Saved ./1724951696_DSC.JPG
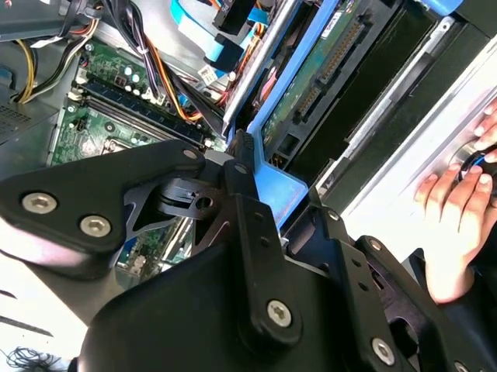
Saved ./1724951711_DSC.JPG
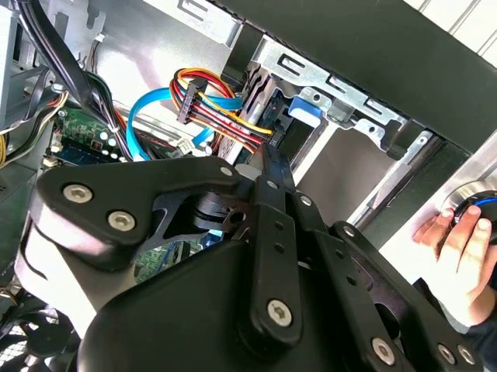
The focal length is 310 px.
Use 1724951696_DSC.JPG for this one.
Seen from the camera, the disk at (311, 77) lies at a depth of 13.0 cm.
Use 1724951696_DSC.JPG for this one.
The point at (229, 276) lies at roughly 7.4 cm from the camera.
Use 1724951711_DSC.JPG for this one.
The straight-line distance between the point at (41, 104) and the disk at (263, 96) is 19.3 cm.
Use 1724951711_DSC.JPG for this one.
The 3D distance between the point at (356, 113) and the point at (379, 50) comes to 3.9 cm.
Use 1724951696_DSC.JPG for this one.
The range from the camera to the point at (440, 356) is 7.9 cm.
